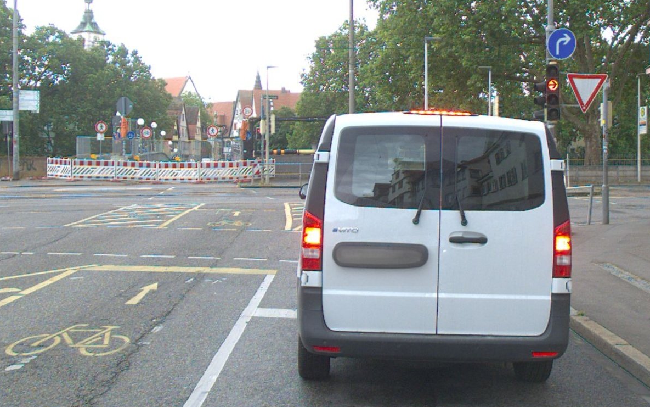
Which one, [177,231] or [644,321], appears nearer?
[644,321]

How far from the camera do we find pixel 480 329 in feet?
18.6

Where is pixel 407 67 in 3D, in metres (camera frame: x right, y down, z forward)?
(4.61, -7.22, 49.00)

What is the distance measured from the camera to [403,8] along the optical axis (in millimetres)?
44161

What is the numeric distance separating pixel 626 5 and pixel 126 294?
43935mm

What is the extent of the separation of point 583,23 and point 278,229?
93.2ft

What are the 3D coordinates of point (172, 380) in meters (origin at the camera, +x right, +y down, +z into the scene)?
(-1.10, 1.21, 6.55)

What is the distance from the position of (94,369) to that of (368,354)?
2362 millimetres

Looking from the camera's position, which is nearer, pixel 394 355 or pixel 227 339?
pixel 394 355

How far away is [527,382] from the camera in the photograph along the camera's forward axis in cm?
634

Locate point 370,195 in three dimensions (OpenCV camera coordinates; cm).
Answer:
(29, -5, 565)

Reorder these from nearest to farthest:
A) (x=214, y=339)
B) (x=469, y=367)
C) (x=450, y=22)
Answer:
(x=469, y=367), (x=214, y=339), (x=450, y=22)

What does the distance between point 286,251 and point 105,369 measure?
320 inches

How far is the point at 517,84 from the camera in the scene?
48451 millimetres

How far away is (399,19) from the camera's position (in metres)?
44.0

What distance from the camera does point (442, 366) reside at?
5.77m

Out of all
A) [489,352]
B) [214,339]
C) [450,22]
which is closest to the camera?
[489,352]

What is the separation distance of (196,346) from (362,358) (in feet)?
7.93

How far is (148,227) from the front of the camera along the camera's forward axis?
1884 centimetres

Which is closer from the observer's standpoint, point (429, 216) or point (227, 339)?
point (429, 216)

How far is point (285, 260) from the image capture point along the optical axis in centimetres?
1393

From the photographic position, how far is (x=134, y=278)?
11617 millimetres

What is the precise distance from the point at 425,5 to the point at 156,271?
33692 mm
